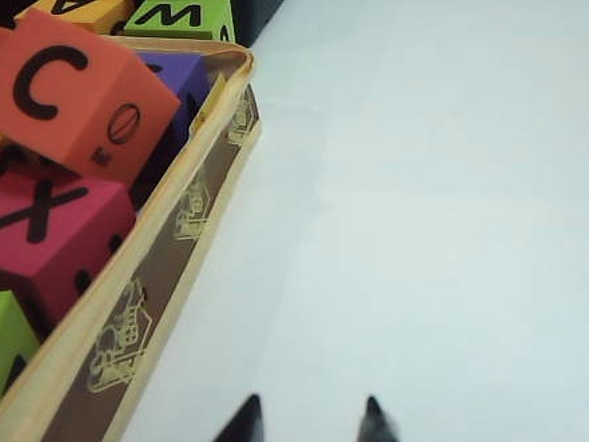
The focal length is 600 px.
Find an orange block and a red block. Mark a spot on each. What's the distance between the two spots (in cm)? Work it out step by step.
Orange block: pixel (62, 91), depth ~ 23.2 cm
Red block: pixel (35, 238), depth ~ 21.1 cm
Offset in the image plane ~ 5.4 cm
Depth offset = 23.2 - 21.1 = 2.1 cm
Distance = sqrt(offset in the image plane**2 + depth offset**2) = sqrt(5.4**2 + 2.1**2) = 5.8 cm
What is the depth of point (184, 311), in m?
0.256
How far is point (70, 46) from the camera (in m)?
0.237
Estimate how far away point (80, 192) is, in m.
0.230
